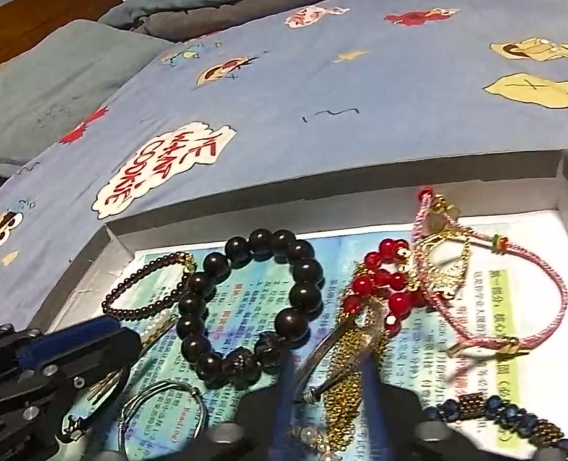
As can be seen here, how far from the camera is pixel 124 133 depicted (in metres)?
0.52

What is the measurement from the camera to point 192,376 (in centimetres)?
16.2

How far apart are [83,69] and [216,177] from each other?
849 mm

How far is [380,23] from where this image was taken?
556 millimetres

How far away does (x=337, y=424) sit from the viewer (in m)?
0.12

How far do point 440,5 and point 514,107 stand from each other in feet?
1.58

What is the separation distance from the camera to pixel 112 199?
35.9cm

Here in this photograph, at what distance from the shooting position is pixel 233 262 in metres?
0.21

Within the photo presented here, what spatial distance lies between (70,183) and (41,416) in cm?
41.9

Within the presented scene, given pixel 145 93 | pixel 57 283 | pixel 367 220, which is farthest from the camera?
pixel 145 93

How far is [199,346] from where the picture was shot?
16.1 cm

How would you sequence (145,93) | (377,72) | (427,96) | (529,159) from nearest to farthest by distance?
(529,159) → (427,96) → (377,72) → (145,93)

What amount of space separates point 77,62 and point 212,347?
41.26 inches

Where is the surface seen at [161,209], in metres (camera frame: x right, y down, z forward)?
(-0.078, -0.014, 0.234)

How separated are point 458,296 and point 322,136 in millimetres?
185

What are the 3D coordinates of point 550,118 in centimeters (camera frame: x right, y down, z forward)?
(18.2, -8.5, 21.1)

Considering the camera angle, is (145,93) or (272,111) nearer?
(272,111)

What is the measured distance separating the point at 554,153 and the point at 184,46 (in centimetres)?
98.6

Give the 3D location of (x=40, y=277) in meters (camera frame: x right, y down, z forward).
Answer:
(-0.231, 0.038, 0.304)

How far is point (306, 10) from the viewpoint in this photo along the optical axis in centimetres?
77.5

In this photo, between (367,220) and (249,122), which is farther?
(249,122)

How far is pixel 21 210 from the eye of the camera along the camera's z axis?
1.523ft

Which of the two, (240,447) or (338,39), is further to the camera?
(338,39)
